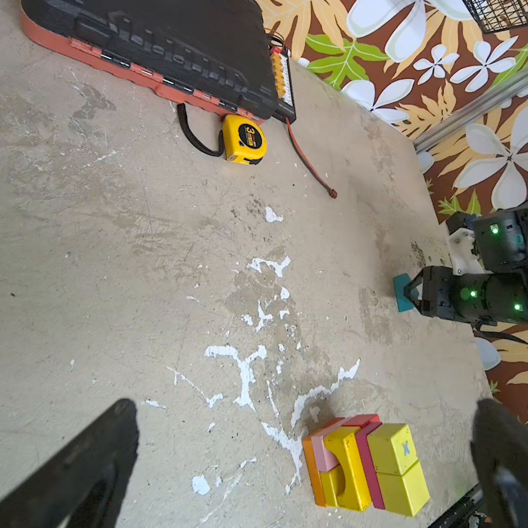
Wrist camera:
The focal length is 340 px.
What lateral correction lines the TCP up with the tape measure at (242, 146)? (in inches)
Estimate: 2.9 in to the left.
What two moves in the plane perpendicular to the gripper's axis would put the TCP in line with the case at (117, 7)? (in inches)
Move the gripper 6.8 in to the left and 4.6 in up.
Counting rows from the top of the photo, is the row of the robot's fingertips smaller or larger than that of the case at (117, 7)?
The row number is larger for the robot's fingertips.
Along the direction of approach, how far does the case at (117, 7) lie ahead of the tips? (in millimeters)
315 mm in the pointing direction.
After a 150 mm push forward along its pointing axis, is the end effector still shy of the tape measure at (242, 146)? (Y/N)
Y
